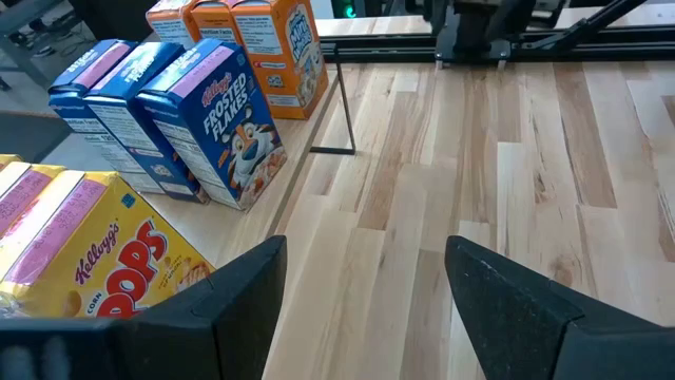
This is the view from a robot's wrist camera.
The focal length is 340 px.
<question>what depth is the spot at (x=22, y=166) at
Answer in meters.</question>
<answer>It's roughly 0.191 m from the lens.</answer>
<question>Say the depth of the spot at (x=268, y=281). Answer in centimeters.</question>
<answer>Somewhere near 8.5 cm.</answer>
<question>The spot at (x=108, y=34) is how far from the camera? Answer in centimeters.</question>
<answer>About 282.7 cm from the camera.</answer>
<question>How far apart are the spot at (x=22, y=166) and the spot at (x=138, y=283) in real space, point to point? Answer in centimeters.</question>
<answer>9.2 cm</answer>
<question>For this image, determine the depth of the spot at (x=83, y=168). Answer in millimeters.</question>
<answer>Its depth is about 2011 mm.</answer>
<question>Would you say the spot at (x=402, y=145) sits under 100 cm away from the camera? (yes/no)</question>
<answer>yes</answer>
